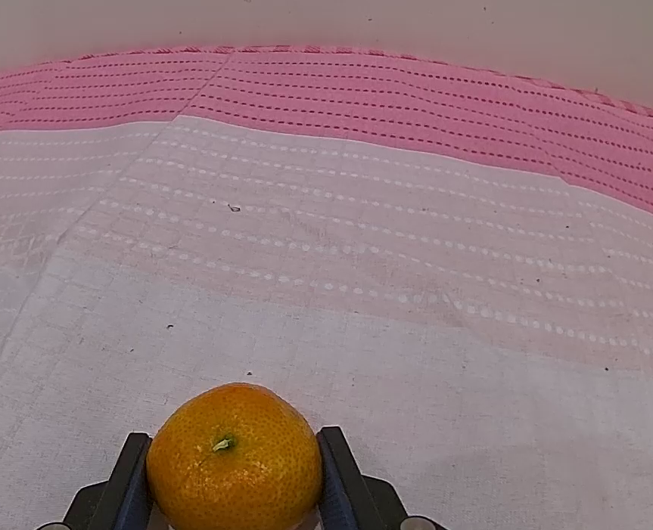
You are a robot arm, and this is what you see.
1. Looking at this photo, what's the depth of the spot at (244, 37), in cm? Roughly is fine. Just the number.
37
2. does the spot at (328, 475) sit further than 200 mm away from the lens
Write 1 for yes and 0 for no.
0
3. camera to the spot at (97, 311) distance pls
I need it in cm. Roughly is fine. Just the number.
15
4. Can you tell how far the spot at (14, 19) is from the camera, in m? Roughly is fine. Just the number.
0.35
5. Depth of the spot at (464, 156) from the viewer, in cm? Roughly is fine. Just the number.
26
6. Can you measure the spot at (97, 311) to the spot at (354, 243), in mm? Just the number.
104
